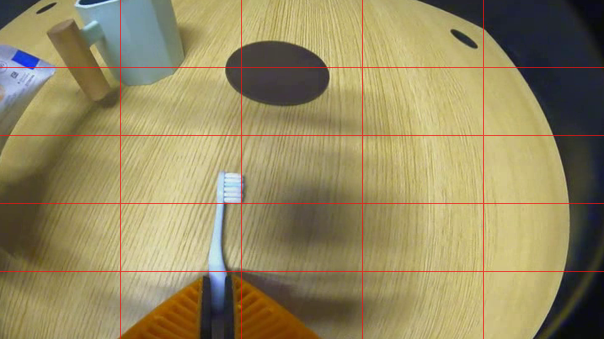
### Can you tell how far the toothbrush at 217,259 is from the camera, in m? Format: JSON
{"result_m": 0.135}

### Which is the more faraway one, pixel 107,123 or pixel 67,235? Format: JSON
{"result": "pixel 107,123"}

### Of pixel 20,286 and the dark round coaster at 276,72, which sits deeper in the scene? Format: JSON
{"result": "dark round coaster at 276,72"}

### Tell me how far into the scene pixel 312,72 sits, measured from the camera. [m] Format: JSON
{"result_m": 0.221}

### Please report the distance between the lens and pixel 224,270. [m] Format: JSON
{"result_m": 0.132}

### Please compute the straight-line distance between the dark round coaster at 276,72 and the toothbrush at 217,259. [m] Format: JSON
{"result_m": 0.170}

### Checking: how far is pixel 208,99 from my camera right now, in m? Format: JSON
{"result_m": 0.189}

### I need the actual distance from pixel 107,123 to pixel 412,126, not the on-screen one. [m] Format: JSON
{"result_m": 0.247}

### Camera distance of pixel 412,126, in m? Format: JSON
{"result_m": 0.212}

